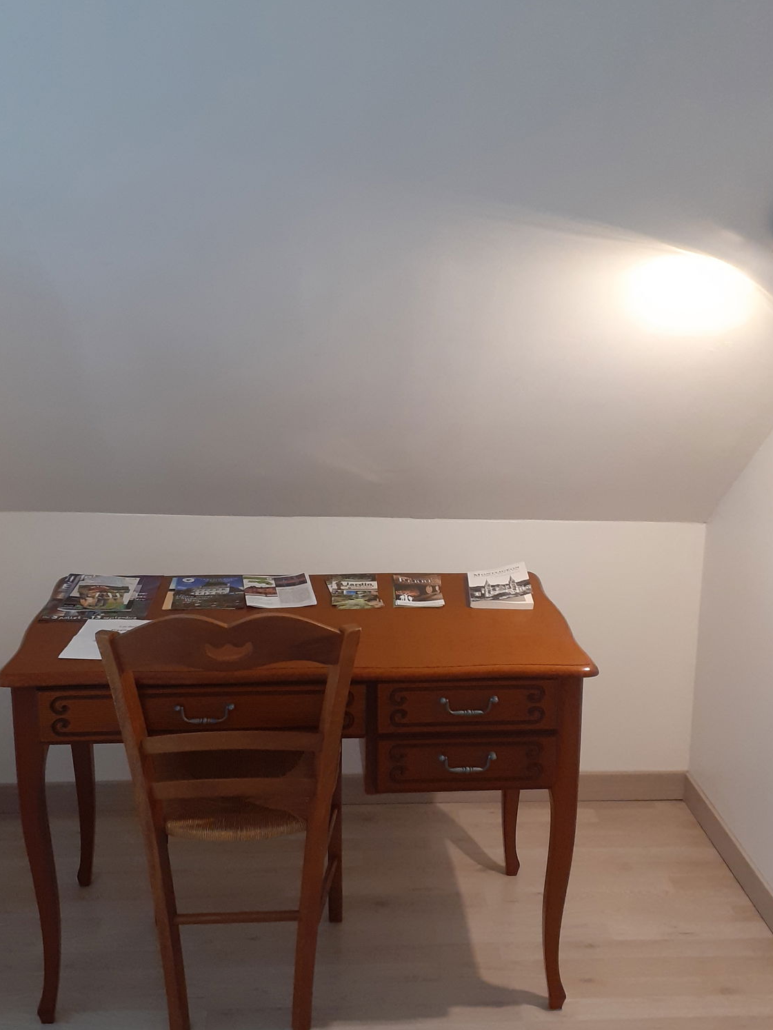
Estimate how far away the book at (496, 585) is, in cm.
254.4
